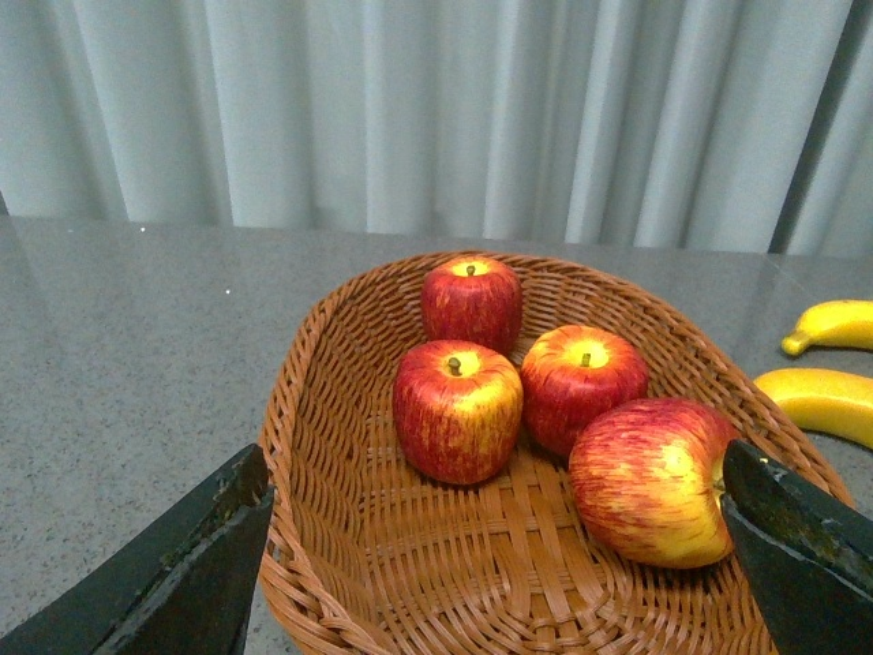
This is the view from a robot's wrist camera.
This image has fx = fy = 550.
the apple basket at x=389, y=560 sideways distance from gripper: 0.030 m to the left.
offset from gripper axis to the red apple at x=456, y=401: 0.001 m to the right, 0.088 m down.
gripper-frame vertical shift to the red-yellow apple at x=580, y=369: 0.080 m down.
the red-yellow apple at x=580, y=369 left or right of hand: Right.
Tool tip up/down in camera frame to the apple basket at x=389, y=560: Down.
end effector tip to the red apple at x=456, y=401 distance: 0.158 m.
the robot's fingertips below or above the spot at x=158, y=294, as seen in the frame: Below.
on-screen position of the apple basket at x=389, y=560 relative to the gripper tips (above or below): Below.
